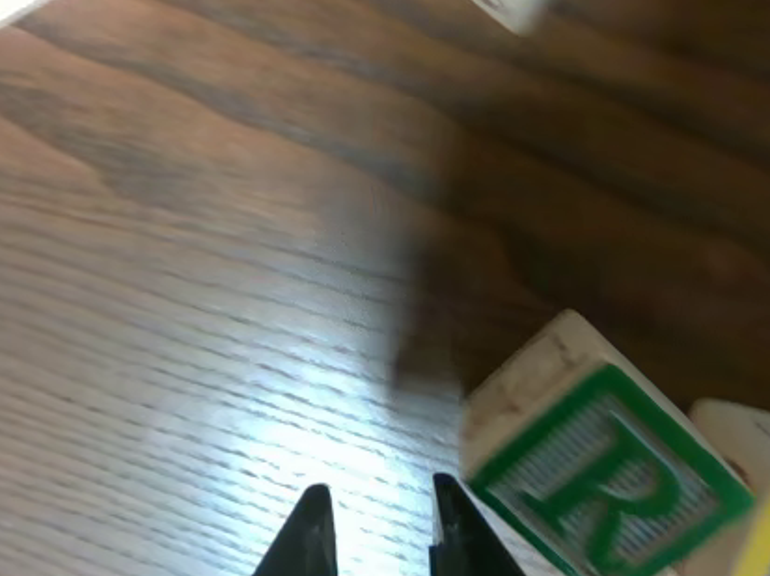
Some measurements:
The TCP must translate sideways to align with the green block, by 1.4 inches to the right.
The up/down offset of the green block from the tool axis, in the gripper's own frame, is 0.5 inches up.
